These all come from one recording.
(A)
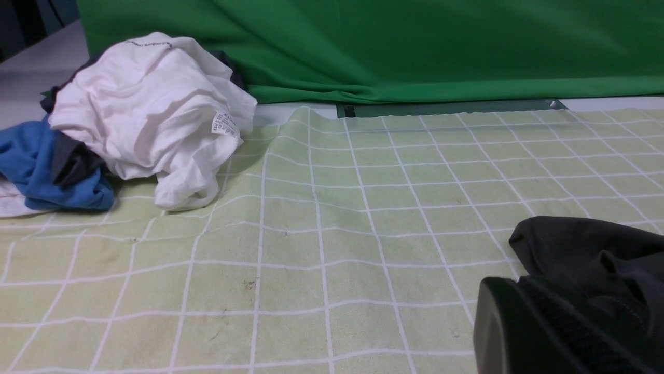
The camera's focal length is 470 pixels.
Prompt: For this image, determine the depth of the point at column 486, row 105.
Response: approx. 24.3 inches

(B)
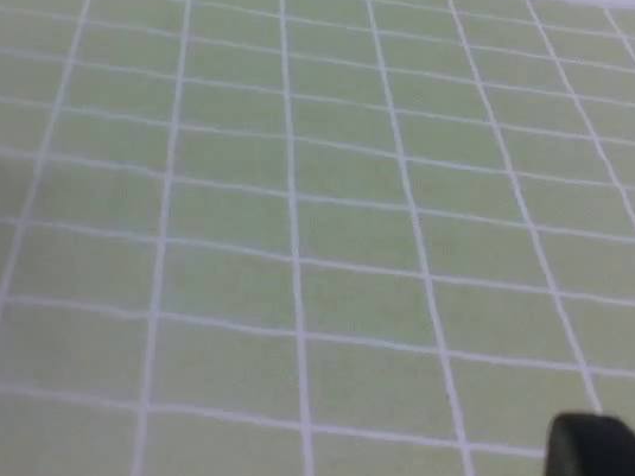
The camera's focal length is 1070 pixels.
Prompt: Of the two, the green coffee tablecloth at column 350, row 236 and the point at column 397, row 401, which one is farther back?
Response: the green coffee tablecloth at column 350, row 236

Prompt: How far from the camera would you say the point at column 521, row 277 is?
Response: approx. 15.8 inches

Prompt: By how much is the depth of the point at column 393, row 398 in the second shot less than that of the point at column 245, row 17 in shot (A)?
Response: 10.2 inches

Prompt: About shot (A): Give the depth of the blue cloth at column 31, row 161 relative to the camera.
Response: approx. 16.3 inches

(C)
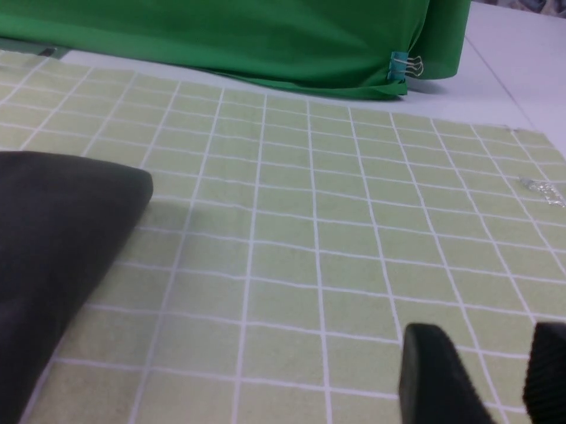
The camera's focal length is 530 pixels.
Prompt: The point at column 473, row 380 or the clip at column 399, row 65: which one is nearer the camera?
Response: the point at column 473, row 380

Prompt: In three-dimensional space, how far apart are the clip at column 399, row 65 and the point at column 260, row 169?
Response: approx. 10.4 inches

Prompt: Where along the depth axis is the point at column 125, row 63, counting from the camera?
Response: approx. 24.4 inches

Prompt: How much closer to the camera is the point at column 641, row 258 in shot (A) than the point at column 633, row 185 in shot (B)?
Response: 5.3 inches

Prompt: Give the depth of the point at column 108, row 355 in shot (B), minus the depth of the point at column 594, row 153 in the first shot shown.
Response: -7.3 inches

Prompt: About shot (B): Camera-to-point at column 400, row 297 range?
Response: approx. 14.9 inches

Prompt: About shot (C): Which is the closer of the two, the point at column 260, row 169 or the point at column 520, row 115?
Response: the point at column 260, row 169

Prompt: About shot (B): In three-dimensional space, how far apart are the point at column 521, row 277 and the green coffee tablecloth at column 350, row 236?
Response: approx. 2.6 inches

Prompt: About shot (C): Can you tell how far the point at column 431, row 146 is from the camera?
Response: approx. 22.0 inches

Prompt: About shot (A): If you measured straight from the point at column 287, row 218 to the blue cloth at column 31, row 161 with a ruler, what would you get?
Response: approx. 9.2 inches

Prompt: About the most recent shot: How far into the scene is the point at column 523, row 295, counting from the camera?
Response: approx. 14.8 inches

